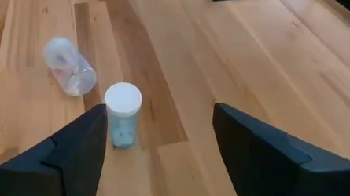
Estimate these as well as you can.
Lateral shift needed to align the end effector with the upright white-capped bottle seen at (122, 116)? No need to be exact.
2 cm left

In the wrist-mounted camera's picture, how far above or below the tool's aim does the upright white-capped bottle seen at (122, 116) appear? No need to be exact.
4 cm down

